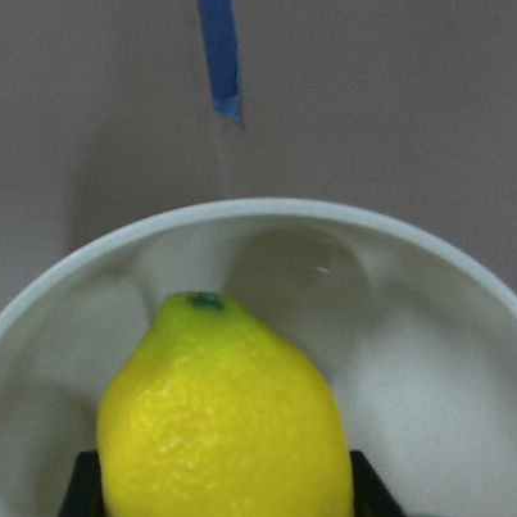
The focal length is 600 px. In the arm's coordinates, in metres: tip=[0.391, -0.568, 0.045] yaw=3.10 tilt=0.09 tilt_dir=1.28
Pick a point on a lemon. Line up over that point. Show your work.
Lemon: at (226, 447)
Going straight down, the gripper lands at: (212, 403)
Error right in the picture ≈ 0.000 m
Error up in the picture ≈ 0.026 m, after correcting for the viewing angle (in raw pixels, the point is below the landing spot)
Picture right, in the arm's axes = (cos(yaw), sin(yaw)) = (cos(3.10), sin(3.10)) = (-0.999, 0.042)
Picture up, in the arm's axes = (-sin(yaw), cos(yaw)) = (-0.042, -0.999)
Move = error right × picture right + error up × picture up = 0.000 × (-0.999, 0.042) + 0.026 × (-0.042, -0.999) = (-0.001, -0.026) m
New position = tip + move = (0.391, -0.568) + (-0.001, -0.026) = (0.390, -0.594) m
Distance to move = √((-0.001)² + (-0.026)²) = 0.026 m
Lined up already (within 0.02 m)? 0.026 ≥ 0.02, so no
